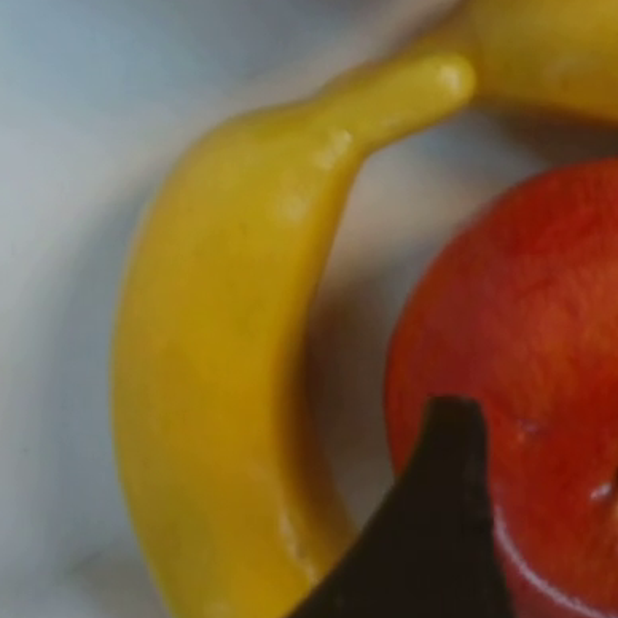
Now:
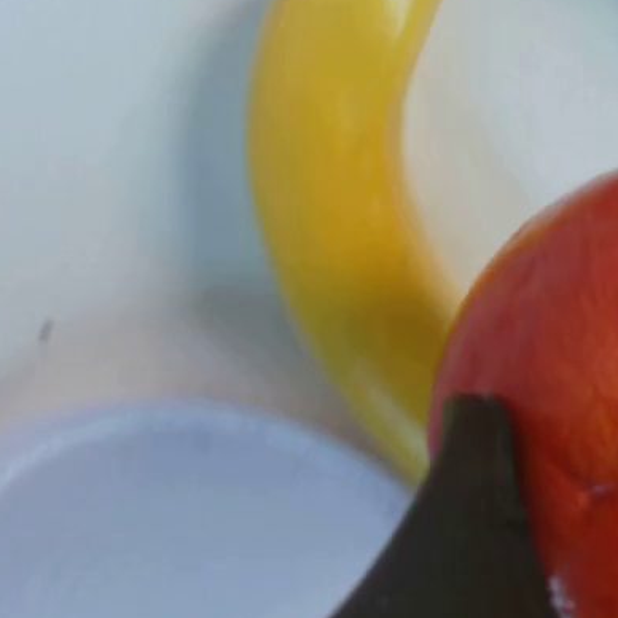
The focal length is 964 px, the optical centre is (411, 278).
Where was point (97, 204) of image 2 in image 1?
out of view
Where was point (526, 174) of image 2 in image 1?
hidden
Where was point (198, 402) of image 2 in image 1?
out of view
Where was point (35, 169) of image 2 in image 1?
out of view
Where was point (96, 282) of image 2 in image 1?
out of view
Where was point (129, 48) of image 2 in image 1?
out of view
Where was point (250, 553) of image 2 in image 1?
out of view
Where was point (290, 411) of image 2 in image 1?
out of view
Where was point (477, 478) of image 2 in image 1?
on the gripper
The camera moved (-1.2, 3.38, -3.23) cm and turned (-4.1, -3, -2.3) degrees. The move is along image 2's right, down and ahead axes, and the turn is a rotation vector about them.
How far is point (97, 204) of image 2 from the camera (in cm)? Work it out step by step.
Same point in image 1: out of view, so can't triangulate
Depth by eye ~ 24.8 cm
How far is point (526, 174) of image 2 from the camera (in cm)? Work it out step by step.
Same point in image 1: hidden, so can't triangulate
Depth by eye ~ 23.4 cm
